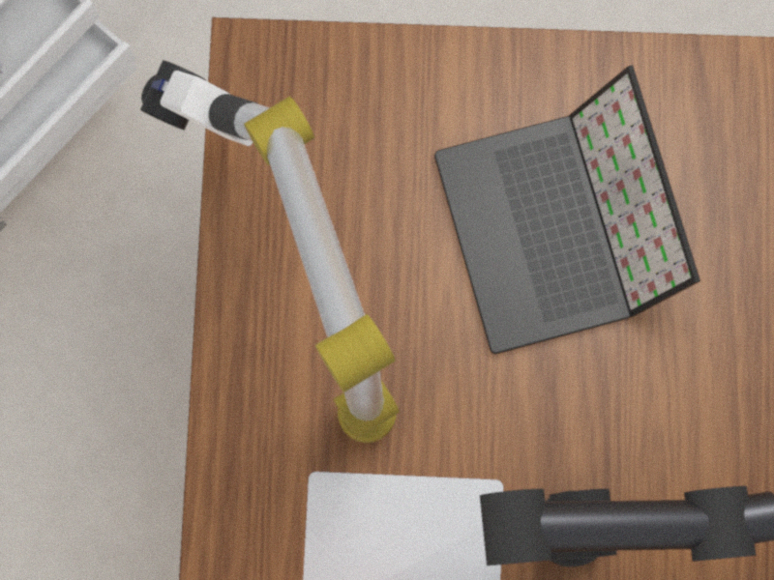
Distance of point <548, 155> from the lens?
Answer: 2.41 m.
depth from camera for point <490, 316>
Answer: 2.36 m.
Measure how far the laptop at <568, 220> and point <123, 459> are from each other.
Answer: 1.10 m.
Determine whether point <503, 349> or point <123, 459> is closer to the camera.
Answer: Point <503, 349>.
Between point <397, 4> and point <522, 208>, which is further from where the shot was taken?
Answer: Point <397, 4>.
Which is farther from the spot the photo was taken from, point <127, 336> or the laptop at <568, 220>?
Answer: Point <127, 336>.
